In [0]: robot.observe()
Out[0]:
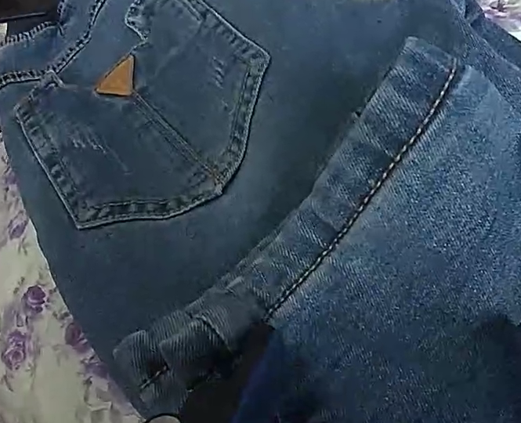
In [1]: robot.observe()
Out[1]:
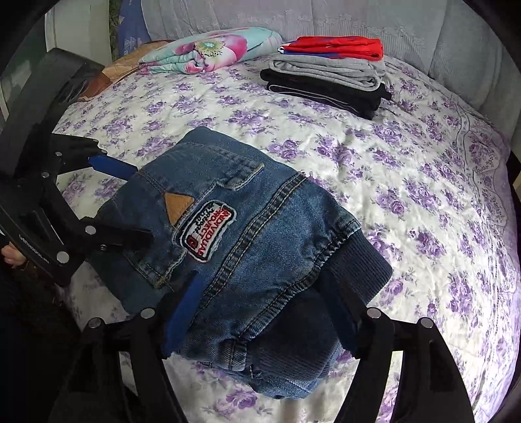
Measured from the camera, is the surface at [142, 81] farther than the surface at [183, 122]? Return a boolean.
true
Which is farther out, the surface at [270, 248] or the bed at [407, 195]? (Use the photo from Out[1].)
the bed at [407, 195]
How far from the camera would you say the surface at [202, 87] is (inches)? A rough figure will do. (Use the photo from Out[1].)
roughly 16 inches
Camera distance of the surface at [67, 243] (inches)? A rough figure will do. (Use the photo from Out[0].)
roughly 7 inches
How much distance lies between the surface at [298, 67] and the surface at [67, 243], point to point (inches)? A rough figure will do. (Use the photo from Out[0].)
roughly 4 inches
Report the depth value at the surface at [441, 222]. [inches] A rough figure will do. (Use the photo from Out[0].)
roughly 4 inches
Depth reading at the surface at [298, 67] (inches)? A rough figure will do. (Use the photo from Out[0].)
roughly 7 inches
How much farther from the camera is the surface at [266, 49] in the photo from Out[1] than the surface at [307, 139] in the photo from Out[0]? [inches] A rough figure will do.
15 inches
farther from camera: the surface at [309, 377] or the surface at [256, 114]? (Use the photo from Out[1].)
the surface at [256, 114]
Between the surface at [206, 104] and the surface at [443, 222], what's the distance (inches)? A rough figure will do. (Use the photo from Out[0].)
roughly 4 inches
